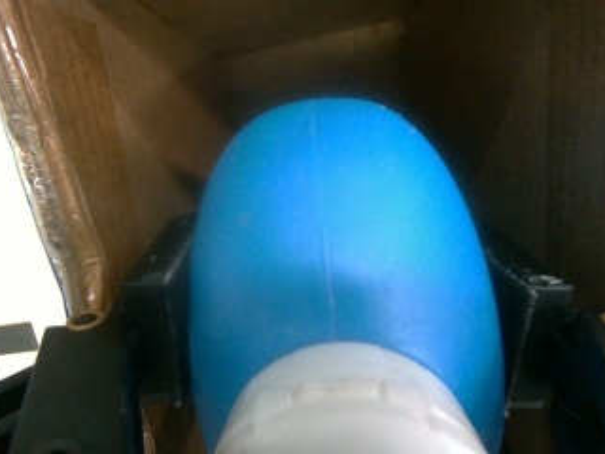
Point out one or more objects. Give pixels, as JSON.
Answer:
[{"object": "rounded blue bottle", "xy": [339, 256]}, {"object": "white cap", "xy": [346, 405]}]

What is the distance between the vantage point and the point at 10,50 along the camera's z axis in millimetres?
59

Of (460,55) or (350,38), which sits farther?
(350,38)

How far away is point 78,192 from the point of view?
2.79 inches

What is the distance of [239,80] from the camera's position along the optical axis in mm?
206

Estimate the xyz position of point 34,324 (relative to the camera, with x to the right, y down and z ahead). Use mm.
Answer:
(-184, 67, 273)

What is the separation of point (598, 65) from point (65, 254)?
0.099m

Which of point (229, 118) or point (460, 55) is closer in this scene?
point (460, 55)

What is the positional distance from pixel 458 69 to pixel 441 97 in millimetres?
19

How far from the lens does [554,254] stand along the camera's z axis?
0.079 m

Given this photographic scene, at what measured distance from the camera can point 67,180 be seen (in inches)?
2.68

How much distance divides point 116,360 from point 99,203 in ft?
0.106

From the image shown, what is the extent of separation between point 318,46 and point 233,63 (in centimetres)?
4.3

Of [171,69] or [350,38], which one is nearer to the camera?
[171,69]

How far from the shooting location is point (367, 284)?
0.217 feet

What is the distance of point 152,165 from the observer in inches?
4.06

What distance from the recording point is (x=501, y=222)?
0.354 ft

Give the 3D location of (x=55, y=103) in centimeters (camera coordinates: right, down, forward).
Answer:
(-4.1, -2.1, 6.7)
